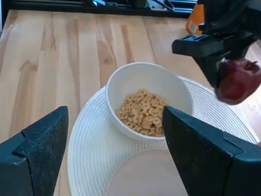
Operator: is the bowl at (148, 106) more right than the gripper fingers
Answer yes or no.
Robot: yes
Operator: is the apple at (240, 80) more right than the gripper fingers
Answer yes or no.
Robot: yes
Operator: how far ahead along the gripper direction is the apple at (240, 80)
Robot: Along the tool axis, the apple at (240, 80) sits beyond the tool tip by 18.9 cm.
Operator: Camera distance of the bowl at (148, 106)?
Robot: The camera is separated from the bowl at (148, 106) by 37.2 cm.
